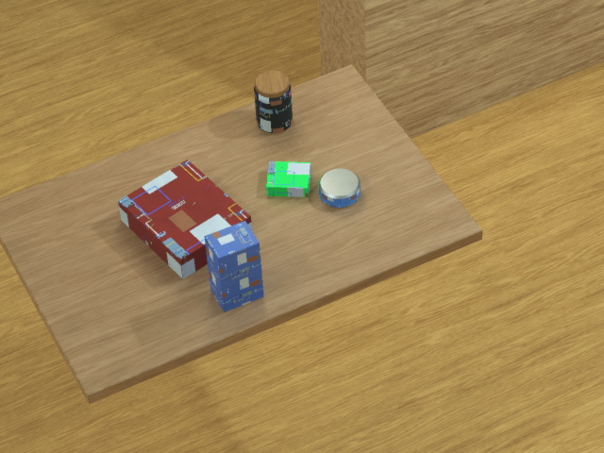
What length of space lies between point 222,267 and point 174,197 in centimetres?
28.2

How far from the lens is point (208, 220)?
12.596 feet

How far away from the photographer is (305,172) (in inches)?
155.94

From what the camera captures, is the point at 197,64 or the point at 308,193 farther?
the point at 197,64

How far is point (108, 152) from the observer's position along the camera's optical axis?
5235mm

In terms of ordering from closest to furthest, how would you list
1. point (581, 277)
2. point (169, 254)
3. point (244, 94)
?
point (169, 254) → point (581, 277) → point (244, 94)

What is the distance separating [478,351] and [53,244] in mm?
1279

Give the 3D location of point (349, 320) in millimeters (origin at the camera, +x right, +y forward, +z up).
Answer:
(119, 4809, -233)

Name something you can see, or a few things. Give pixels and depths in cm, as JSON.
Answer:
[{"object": "can", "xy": [339, 188], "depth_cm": 391.7}]

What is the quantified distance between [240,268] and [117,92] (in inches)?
71.26

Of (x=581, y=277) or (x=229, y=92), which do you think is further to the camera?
(x=229, y=92)

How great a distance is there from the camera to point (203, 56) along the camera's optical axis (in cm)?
547.7

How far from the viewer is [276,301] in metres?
3.77

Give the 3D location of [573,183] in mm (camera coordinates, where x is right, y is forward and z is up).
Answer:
(714, 5090, 113)

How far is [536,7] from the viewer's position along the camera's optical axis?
16.729ft

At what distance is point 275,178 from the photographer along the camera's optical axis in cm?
395.2

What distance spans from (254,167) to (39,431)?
100.9 centimetres

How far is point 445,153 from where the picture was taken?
17.002 ft
